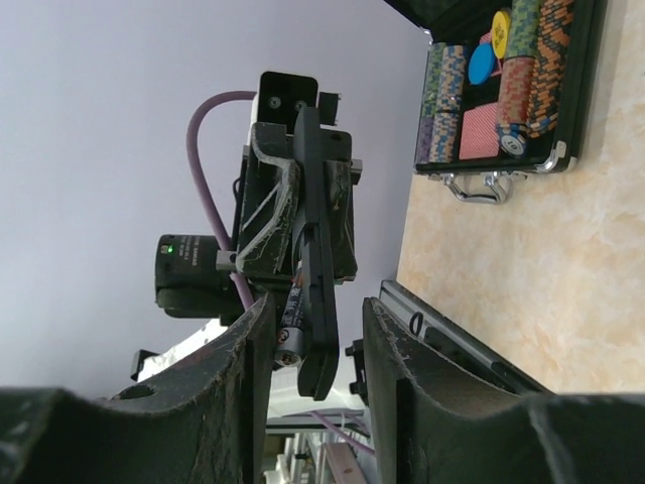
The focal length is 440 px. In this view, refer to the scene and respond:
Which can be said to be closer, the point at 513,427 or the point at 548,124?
the point at 513,427

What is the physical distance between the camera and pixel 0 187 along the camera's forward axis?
67.4cm

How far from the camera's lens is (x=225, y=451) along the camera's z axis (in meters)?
0.071

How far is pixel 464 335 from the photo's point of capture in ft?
1.879

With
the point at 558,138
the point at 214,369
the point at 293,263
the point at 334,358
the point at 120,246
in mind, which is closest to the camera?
the point at 214,369

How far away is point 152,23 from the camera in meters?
0.678

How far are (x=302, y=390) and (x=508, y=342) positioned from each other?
0.409m

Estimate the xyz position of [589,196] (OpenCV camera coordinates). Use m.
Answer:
(0.249, -0.043, 0.399)

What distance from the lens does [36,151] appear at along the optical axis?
0.675m

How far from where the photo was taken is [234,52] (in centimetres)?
71.4

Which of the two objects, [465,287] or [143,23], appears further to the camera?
[143,23]

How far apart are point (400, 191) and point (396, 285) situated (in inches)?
7.10

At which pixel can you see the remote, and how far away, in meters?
(318, 292), 0.149 meters

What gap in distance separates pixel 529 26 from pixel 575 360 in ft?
1.094

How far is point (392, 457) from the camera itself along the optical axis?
79 mm

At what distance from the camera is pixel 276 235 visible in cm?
20.0

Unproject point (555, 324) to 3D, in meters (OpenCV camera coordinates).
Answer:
(0.232, 0.082, 0.425)

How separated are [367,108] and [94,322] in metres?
0.604
